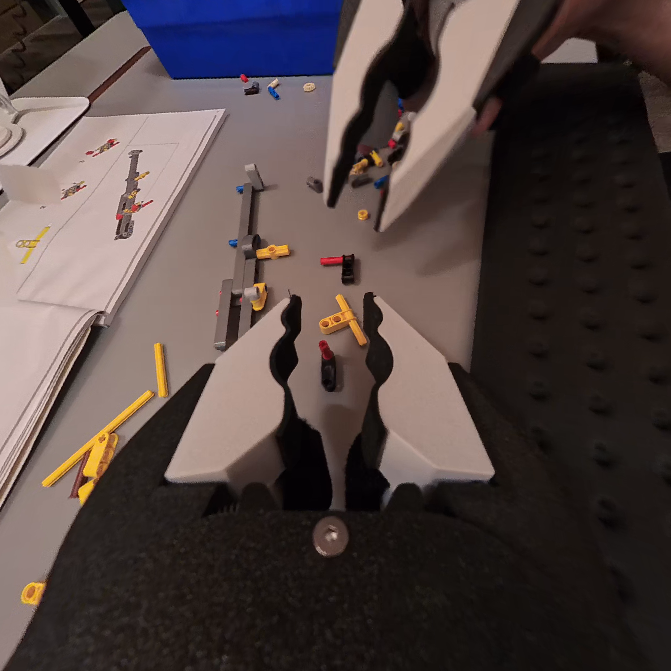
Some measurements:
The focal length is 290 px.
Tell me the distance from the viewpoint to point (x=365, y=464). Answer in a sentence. Relative to the camera, point (x=365, y=464) sits at a depth of 14.9 centimetres.
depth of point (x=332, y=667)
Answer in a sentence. The distance between the lens and point (x=332, y=667) is 3.8 centimetres.
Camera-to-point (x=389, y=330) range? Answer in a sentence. The distance between the lens and point (x=389, y=330) is 11.1 centimetres.
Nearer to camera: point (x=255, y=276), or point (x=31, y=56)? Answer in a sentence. When point (x=255, y=276) and point (x=31, y=56) are compared by distance to the camera, the closer is point (x=255, y=276).
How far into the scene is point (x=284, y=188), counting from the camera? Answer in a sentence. Point (x=284, y=188) sits 25.5 centimetres from the camera.
